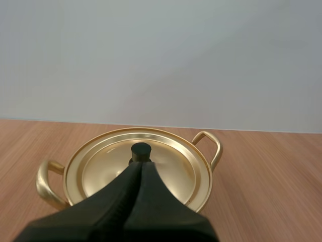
> From where the camera stands, is the spot at (301, 161) or the spot at (113, 7) closer?
(A) the spot at (301, 161)
(B) the spot at (113, 7)
B
> From where the camera stands, is the spot at (234, 88) or the spot at (234, 19) closer?
(A) the spot at (234, 88)
(B) the spot at (234, 19)
B
> From where the camera stands, is the spot at (20, 168) or the spot at (102, 76) closer?
(A) the spot at (102, 76)
(B) the spot at (20, 168)
B
> I'd like the distance from the camera to the spot at (20, 84).
(A) 665 mm
(B) 374 mm
B
> I'd like to know the distance between the spot at (20, 84) and the spot at (102, 76).
(A) 90 mm
(B) 159 mm
B
> If you measured straight from the spot at (301, 161) to the spot at (113, 7) with a ruler, what would you get?
(A) 129 mm
(B) 453 mm
(C) 298 mm
(D) 196 mm
B
> Distance of the spot at (20, 168) relative to the spot at (234, 19)?
(A) 432 mm
(B) 1645 mm
(C) 222 mm
(D) 843 mm
A
